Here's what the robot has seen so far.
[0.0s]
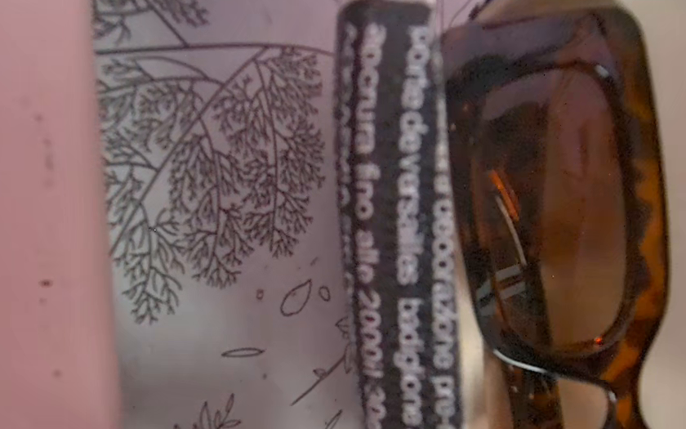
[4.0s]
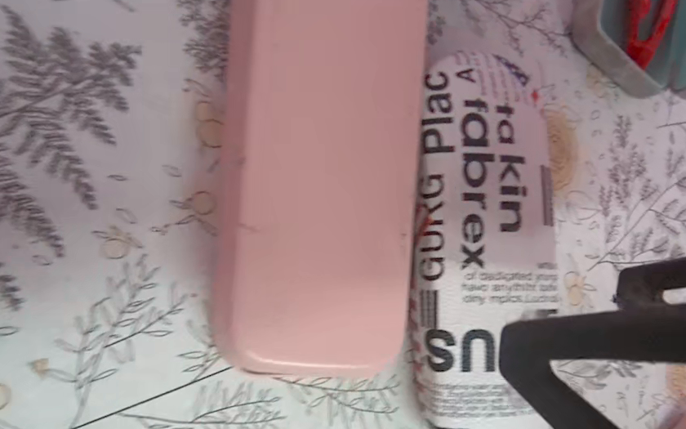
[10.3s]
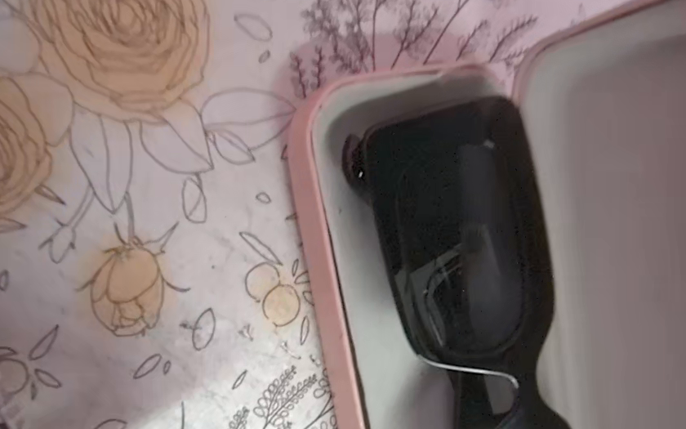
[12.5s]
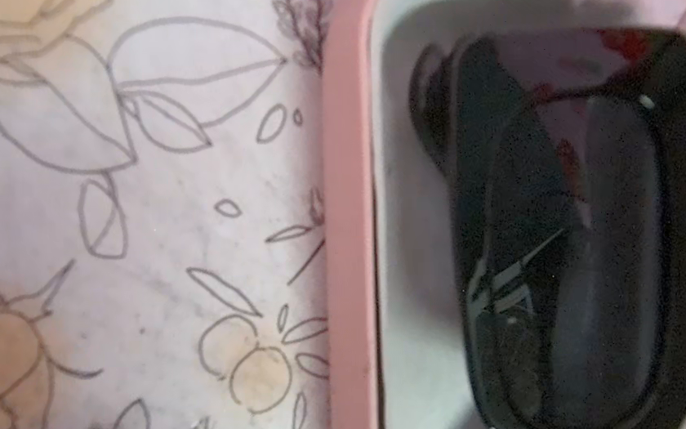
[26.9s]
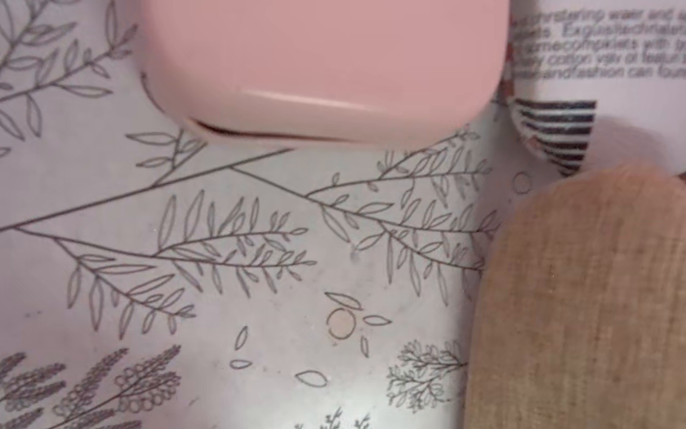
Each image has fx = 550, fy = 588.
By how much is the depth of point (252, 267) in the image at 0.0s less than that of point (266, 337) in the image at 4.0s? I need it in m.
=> 0.064 m
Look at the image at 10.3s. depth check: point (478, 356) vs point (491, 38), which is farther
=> point (491, 38)
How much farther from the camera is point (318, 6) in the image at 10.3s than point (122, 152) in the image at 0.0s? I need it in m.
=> 0.054 m
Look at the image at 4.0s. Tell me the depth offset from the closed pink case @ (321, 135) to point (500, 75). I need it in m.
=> 0.039 m
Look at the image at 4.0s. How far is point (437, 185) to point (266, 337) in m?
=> 0.087 m
